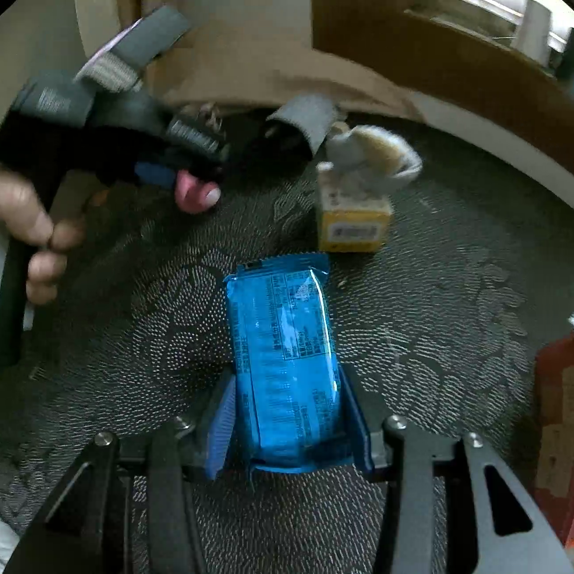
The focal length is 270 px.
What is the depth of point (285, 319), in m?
0.116
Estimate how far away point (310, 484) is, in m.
0.149
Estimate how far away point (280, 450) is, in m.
0.098
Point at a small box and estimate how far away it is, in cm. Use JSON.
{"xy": [354, 223], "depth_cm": 18.2}
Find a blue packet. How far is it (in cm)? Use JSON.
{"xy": [290, 419], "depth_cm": 10.2}
